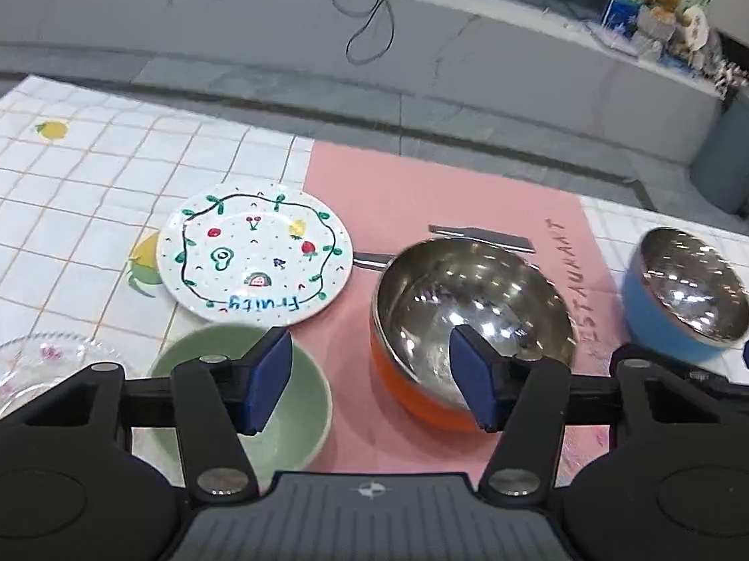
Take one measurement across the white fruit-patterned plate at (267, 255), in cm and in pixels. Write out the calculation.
Physical size ≈ 14.4 cm
Edge pixels: (157, 253), (352, 258)
Size in the image = √((352 - 157)² + (258 - 253)²) = 195 px
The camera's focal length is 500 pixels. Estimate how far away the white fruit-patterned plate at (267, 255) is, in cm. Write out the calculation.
Distance = focal length · physical size / size in the image = 500 · 14.4 / 195 = 36.9 cm
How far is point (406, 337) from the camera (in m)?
0.287
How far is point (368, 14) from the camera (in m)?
1.290
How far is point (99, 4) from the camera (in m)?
1.271
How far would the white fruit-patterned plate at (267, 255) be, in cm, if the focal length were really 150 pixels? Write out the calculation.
Distance = focal length · physical size / size in the image = 150 · 14.4 / 195 = 11.1 cm
